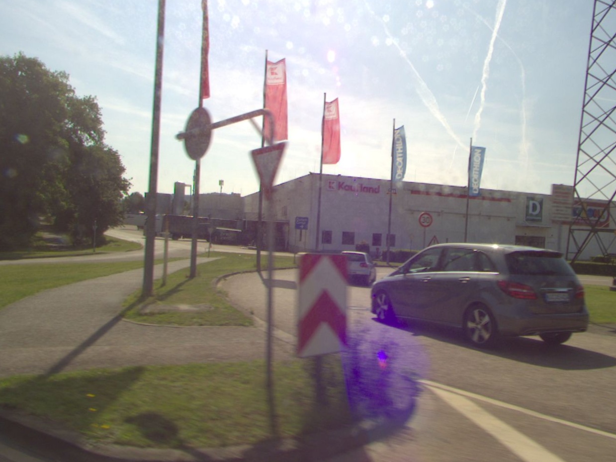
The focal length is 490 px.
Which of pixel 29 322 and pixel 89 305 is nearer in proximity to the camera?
pixel 29 322

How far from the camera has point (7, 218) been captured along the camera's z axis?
41826 millimetres

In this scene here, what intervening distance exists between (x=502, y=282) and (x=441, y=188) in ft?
199

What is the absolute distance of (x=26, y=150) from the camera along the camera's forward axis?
139 feet

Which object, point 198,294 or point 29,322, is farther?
point 198,294

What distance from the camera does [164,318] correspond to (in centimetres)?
879

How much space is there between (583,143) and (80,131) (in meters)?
48.8

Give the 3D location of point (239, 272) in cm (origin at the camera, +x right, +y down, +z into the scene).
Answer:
(-327, 193, 2423)

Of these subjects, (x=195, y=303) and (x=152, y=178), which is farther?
(x=152, y=178)

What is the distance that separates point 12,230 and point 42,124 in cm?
895

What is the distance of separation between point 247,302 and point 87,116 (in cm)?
4745

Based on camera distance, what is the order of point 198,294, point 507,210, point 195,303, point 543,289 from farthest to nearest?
point 507,210 > point 198,294 > point 195,303 > point 543,289

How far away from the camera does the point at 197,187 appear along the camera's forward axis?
19.2m

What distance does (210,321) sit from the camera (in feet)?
27.8

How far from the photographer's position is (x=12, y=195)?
43.6m

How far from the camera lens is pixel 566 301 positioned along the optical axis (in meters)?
6.32

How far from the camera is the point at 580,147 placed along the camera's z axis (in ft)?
106

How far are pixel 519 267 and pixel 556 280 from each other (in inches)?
19.7

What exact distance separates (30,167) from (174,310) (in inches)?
1527

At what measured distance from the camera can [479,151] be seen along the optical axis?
4402 centimetres

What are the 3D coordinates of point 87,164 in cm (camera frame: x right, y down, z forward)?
(-2303, -678, 5419)

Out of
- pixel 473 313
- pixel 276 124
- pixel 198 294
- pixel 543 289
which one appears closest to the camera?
pixel 543 289

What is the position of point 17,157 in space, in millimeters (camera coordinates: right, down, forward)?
(-24511, -5975, 44239)
